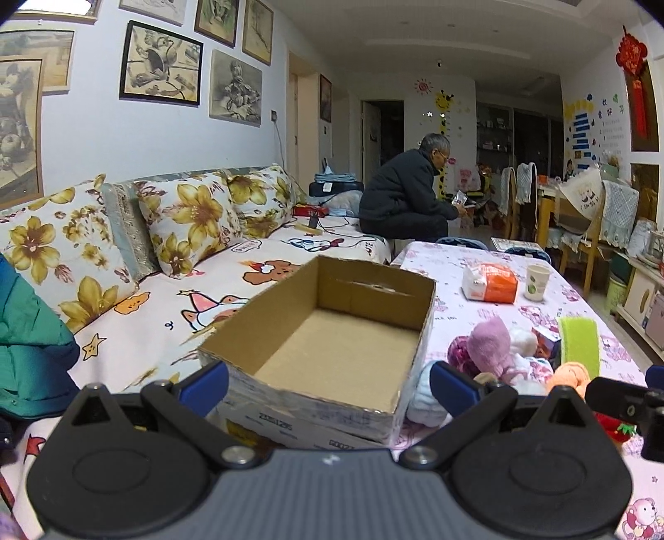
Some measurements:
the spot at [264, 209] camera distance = 1.459 m
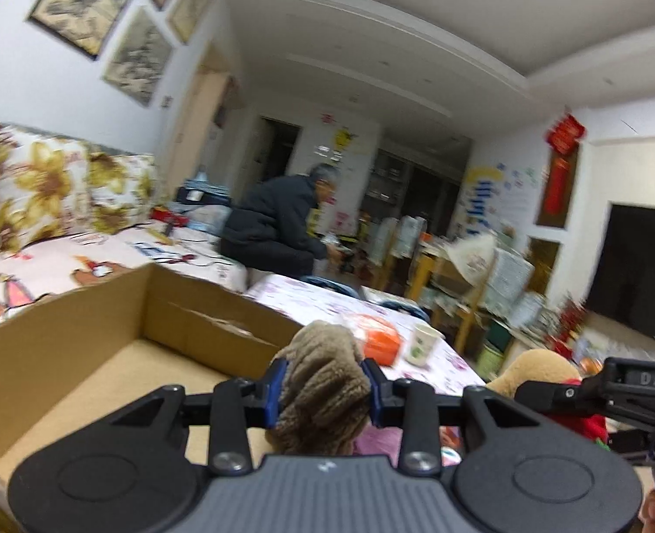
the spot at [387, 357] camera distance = 0.571 m
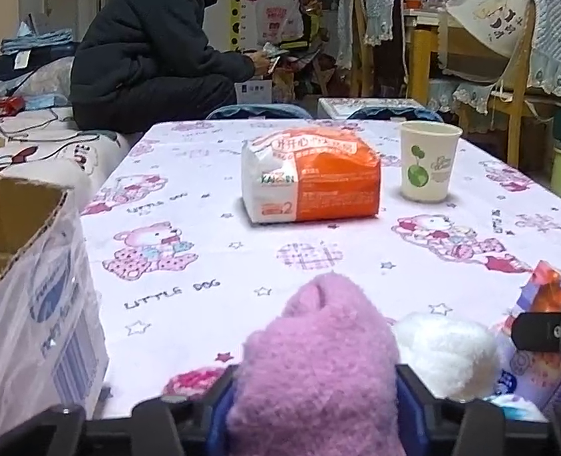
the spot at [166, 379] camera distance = 0.234 m
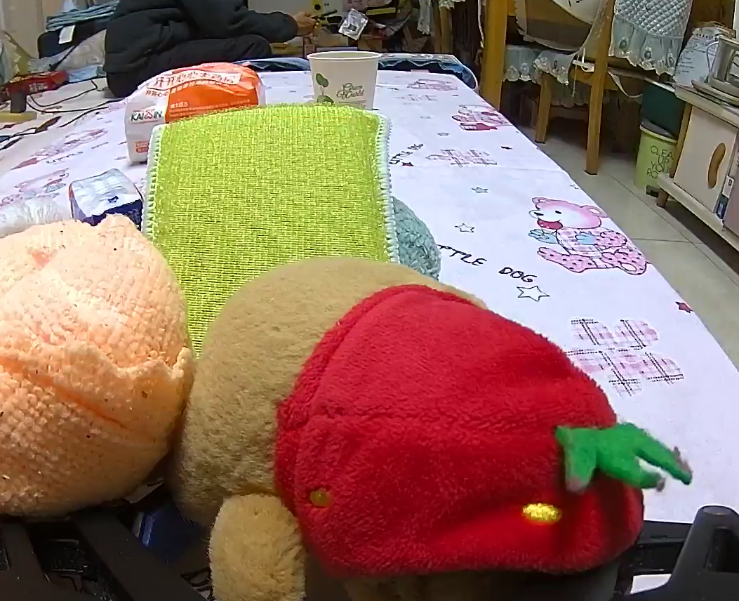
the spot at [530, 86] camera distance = 2.033 m
